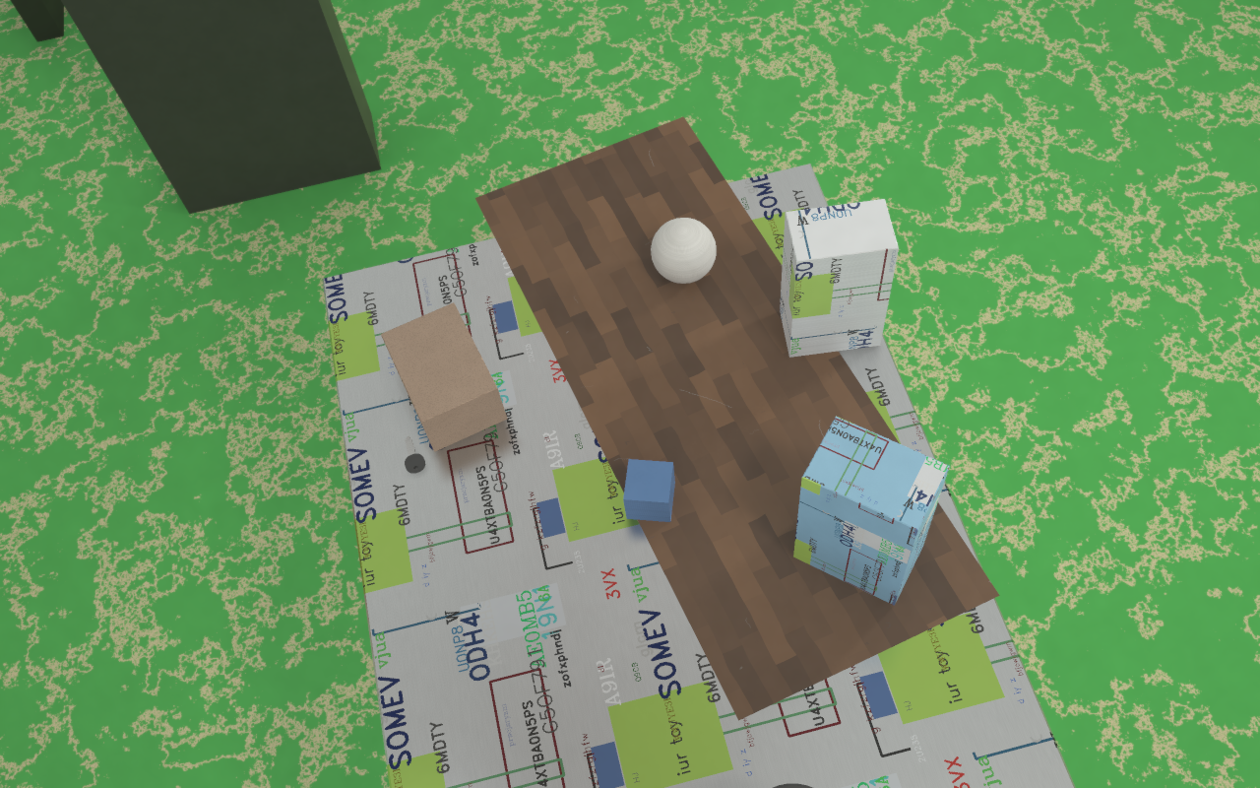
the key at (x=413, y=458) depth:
117.0 cm.
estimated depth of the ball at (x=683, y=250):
120.3 cm.
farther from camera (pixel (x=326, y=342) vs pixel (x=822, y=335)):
Pixel (x=326, y=342).
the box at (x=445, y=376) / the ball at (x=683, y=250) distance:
26.6 cm.
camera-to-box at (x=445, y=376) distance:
114.8 cm.
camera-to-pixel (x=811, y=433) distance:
115.5 cm.
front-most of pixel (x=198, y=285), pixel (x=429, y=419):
Pixel (x=429, y=419).
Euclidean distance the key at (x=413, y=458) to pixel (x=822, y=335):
41.2 cm.
